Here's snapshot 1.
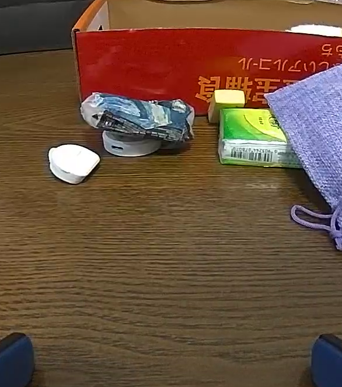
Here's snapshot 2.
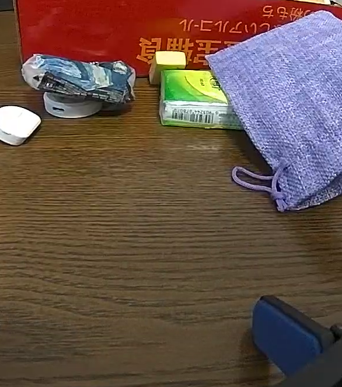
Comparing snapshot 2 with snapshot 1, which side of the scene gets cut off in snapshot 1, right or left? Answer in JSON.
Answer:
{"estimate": "right"}
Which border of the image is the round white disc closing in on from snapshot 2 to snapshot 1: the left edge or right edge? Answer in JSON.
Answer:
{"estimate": "right edge"}
